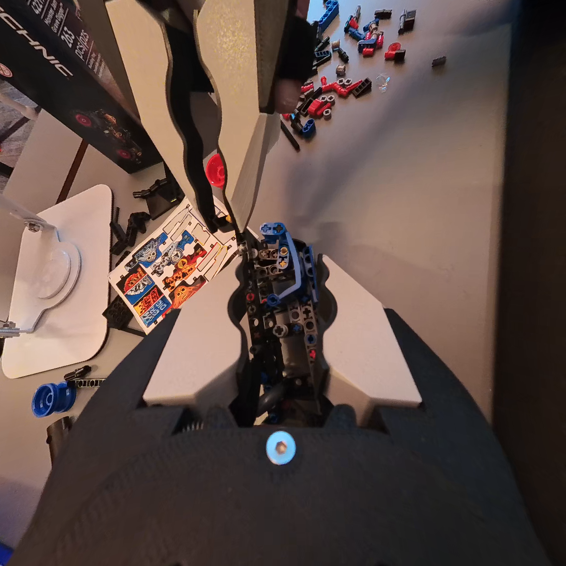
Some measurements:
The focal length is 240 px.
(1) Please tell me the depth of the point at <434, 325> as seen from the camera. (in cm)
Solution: ~16 cm
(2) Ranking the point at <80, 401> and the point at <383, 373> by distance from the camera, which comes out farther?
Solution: the point at <80, 401>
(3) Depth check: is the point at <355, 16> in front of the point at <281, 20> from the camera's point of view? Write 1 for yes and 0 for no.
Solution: 0
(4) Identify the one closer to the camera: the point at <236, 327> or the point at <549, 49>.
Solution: the point at <236, 327>
